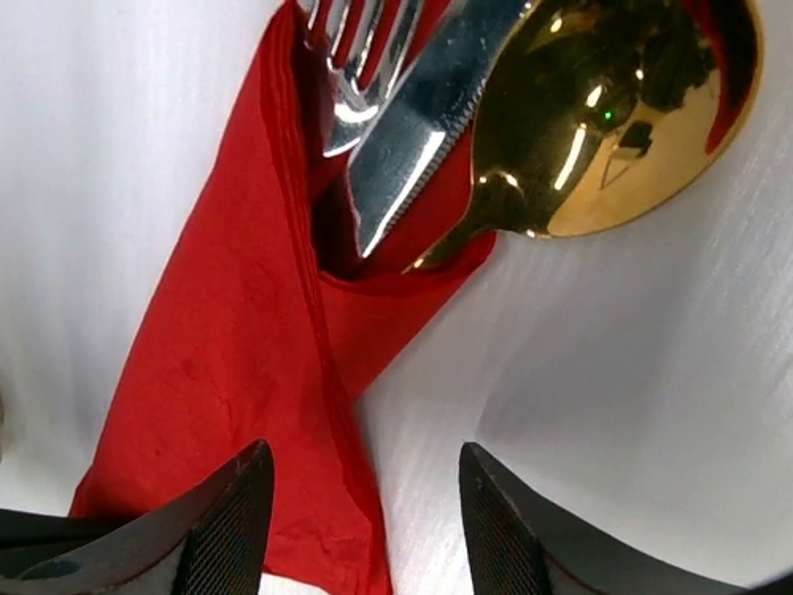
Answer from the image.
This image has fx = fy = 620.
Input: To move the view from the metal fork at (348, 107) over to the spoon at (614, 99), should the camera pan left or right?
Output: right
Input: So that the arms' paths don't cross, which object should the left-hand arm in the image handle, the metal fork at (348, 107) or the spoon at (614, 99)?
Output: the metal fork
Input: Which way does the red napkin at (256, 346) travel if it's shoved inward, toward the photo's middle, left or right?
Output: right
